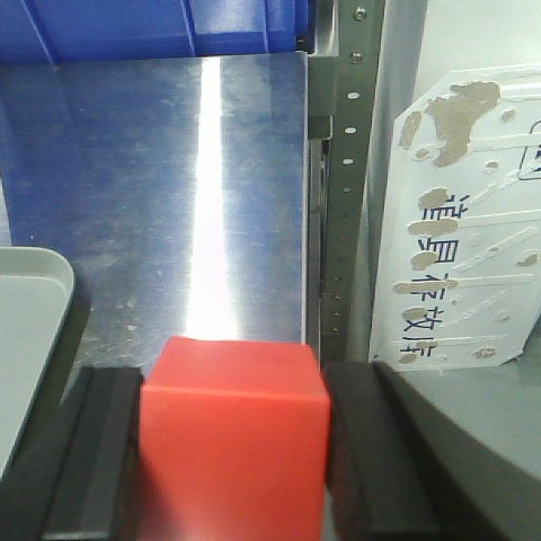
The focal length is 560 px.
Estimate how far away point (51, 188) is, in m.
0.39
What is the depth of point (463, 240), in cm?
85.6
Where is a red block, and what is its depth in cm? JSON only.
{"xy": [234, 428], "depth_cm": 9.5}
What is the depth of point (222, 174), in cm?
37.7
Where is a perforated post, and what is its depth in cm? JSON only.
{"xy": [351, 169], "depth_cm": 72.7}
